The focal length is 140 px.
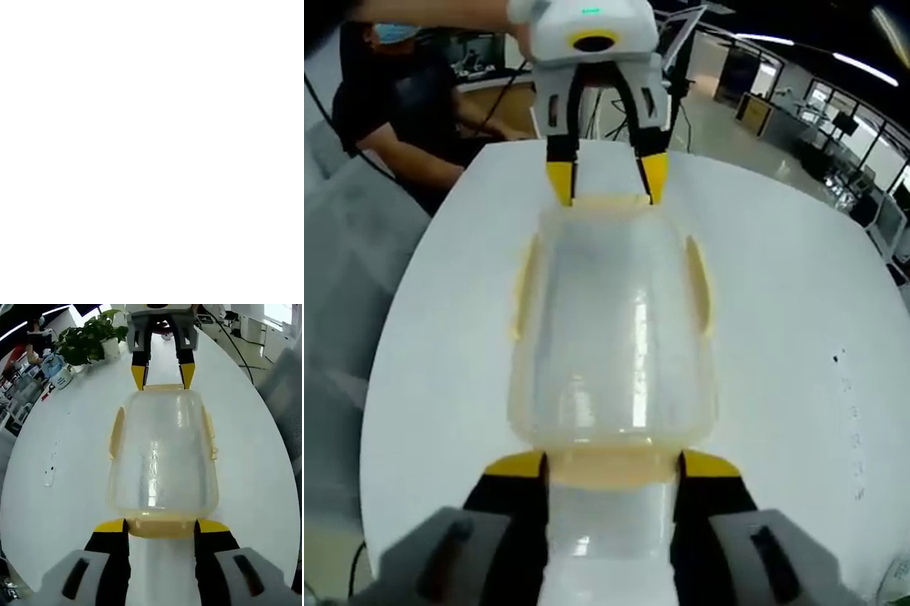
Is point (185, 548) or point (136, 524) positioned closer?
point (136, 524)

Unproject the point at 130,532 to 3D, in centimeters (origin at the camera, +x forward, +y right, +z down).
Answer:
(10.8, -2.0, 6.8)

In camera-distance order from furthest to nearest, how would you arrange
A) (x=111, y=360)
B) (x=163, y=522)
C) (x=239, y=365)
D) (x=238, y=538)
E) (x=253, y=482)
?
(x=239, y=365) → (x=111, y=360) → (x=253, y=482) → (x=238, y=538) → (x=163, y=522)

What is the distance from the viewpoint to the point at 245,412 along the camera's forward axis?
0.249m

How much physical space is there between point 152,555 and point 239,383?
18.07 inches

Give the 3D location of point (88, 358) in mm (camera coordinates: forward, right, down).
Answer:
(510, -323, -476)

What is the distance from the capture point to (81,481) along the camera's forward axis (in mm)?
276

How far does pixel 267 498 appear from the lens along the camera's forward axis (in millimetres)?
167

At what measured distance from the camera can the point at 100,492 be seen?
25.3cm

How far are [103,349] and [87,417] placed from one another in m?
0.378

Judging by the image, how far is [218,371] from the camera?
13.09 inches

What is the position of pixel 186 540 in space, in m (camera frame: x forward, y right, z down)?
(0.180, 0.053, 0.133)

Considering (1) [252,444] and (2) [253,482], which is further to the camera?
(1) [252,444]

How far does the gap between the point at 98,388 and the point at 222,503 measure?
511 millimetres

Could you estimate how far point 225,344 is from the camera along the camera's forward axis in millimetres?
1899

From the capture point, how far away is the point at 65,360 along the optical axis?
1.382 ft

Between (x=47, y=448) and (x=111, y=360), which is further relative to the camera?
(x=111, y=360)

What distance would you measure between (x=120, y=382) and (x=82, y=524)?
42.6 cm

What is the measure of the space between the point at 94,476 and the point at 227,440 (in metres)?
0.277

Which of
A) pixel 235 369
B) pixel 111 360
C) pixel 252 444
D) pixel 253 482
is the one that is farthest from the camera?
pixel 111 360

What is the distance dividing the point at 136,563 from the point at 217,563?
19.4cm

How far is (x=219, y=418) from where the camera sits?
25.9cm

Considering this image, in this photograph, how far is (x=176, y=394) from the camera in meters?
0.189
